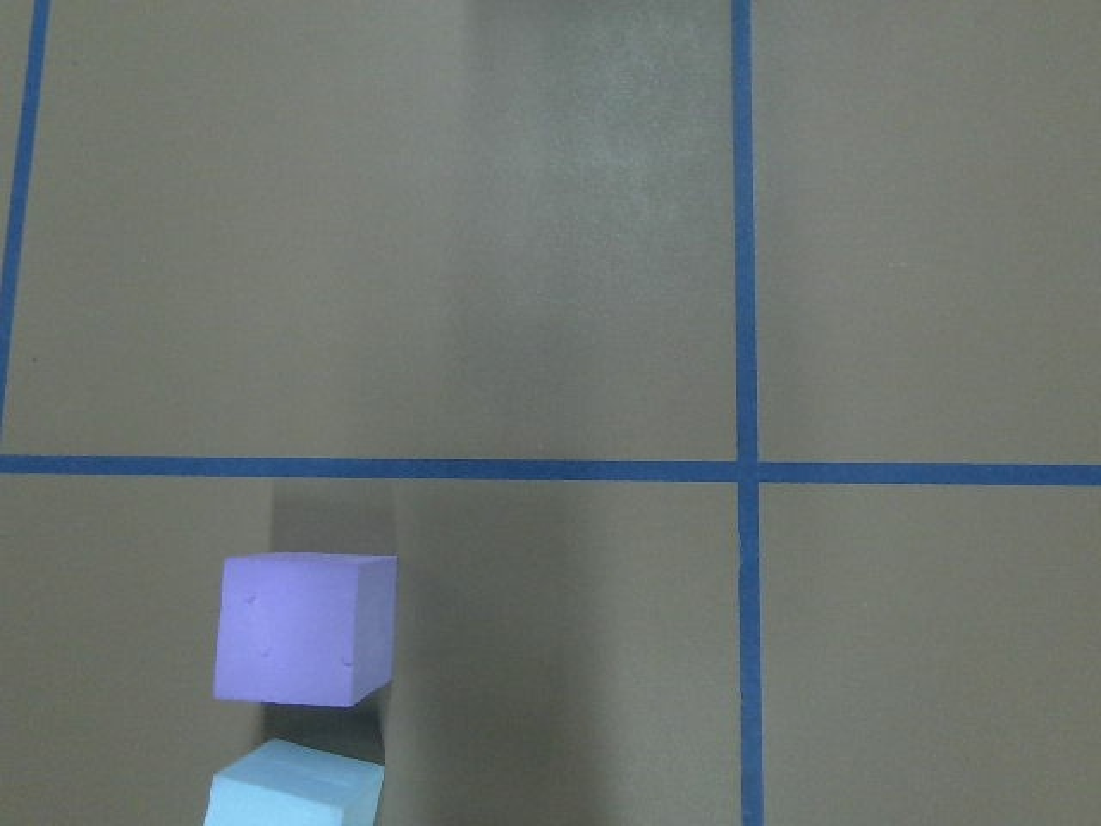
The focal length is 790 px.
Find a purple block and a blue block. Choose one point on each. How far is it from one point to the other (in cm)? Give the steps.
Purple block: pixel (307, 618), depth ≈ 34.0 cm
Blue block: pixel (288, 783), depth ≈ 34.5 cm
Gap across the image ≈ 7.4 cm
Depth gap = 34.5 − 34.0 = 0.5 cm
Straight-line distance = √(gap across the image² + depth gap²) = √(7.4² + 0.5²) = 7.4 cm
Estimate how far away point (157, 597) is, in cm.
40.9
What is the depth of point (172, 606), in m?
0.41
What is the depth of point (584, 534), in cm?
39.2
